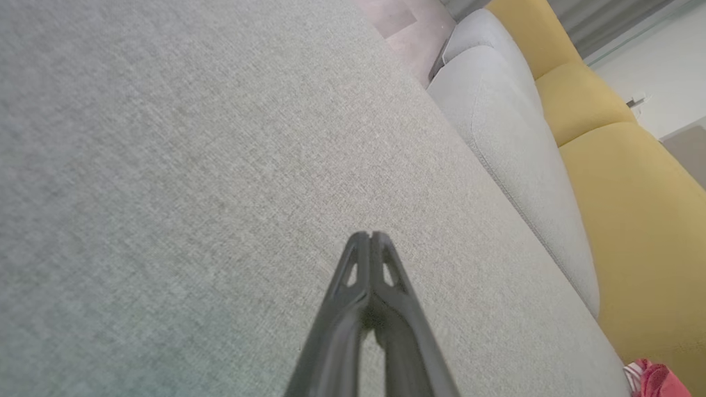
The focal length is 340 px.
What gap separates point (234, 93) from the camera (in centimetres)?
16.7

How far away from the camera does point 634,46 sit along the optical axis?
256.0 cm

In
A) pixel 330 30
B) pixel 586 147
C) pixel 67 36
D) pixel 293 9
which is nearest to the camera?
pixel 67 36

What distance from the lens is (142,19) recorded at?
15.2 cm

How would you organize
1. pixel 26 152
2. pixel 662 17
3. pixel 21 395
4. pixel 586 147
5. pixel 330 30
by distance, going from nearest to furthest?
pixel 21 395 < pixel 26 152 < pixel 330 30 < pixel 586 147 < pixel 662 17

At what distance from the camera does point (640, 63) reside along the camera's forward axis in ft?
7.419

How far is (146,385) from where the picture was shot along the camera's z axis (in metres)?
0.098

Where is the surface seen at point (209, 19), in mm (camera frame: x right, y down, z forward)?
(-74, -93, 180)

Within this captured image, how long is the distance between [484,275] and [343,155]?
14.3 centimetres

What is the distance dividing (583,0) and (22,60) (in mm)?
3874

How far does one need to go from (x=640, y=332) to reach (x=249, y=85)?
918 mm

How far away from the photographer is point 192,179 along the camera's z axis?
134mm

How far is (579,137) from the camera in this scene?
4.886ft

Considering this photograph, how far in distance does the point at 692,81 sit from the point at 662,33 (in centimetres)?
101.1

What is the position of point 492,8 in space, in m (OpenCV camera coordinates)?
(1.035, -1.416, 2.518)

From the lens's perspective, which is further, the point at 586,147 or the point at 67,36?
the point at 586,147

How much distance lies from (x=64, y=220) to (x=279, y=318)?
0.077m

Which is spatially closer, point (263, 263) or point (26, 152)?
point (26, 152)

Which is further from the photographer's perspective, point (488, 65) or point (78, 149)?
point (488, 65)

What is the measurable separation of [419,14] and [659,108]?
1515 millimetres

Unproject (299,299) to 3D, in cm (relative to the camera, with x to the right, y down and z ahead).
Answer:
(-2.2, 4.2, 14.0)

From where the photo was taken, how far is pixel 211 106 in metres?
0.155

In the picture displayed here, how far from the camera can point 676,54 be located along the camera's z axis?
79.99 inches
